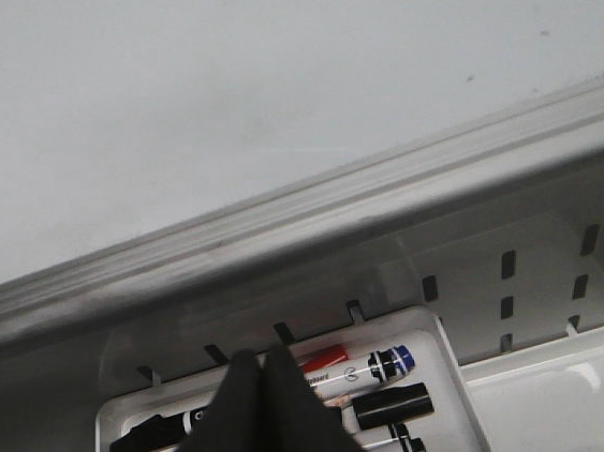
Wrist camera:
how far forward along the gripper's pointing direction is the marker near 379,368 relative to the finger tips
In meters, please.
Approx. 0.137 meters.

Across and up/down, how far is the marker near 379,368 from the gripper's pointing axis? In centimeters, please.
Right by 6.2 centimeters and down by 8.7 centimeters.

